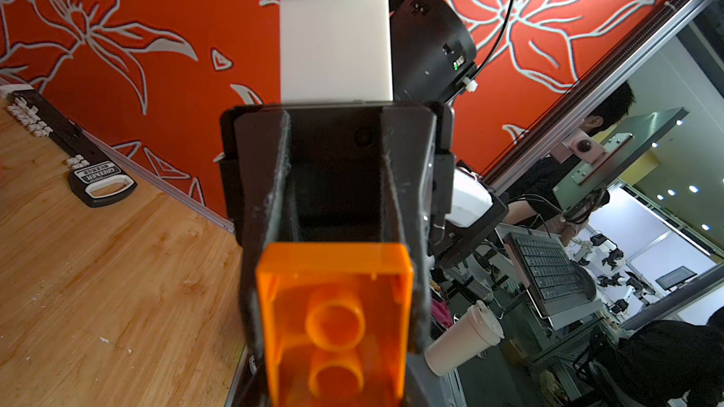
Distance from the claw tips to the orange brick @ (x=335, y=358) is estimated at 0.025 metres.
